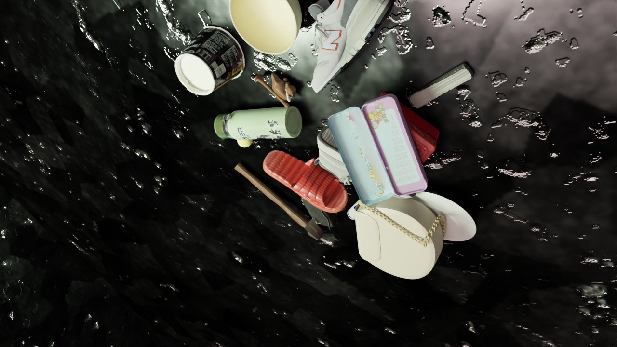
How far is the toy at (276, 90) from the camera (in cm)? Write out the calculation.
Edge pixels: (254, 75), (289, 105)
Actual size across the line of sight: about 10.6 cm
Apparent size = sqrt((289 - 254)^2 + (105 - 75)^2) = 46 px
Focal length: about 440 px
Depth = focal length * actual size / apparent size = 440 * 10.6 / 46 = 101.4 cm
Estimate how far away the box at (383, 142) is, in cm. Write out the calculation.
Edge pixels: (372, 99), (407, 195)
Actual size across the line of sight: about 20.8 cm
Apparent size = sqrt((407 - 372)^2 + (195 - 99)^2) = 102 px
Depth = focal length * actual size / apparent size = 440 * 20.8 / 102 = 89.7 cm
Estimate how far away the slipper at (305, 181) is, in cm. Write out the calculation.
Edge pixels: (269, 152), (346, 205)
Actual size across the line of sight: about 23.9 cm
Apparent size = sqrt((346 - 269)^2 + (205 - 152)^2) = 93 px
Depth = focal length * actual size / apparent size = 440 * 23.9 / 93 = 113.1 cm
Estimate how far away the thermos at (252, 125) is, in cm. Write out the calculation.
Edge pixels: (213, 125), (302, 121)
Actual size across the line of sight: about 22.0 cm
Apparent size = sqrt((302 - 213)^2 + (125 - 121)^2) = 89 px
Depth = focal length * actual size / apparent size = 440 * 22.0 / 89 = 108.8 cm
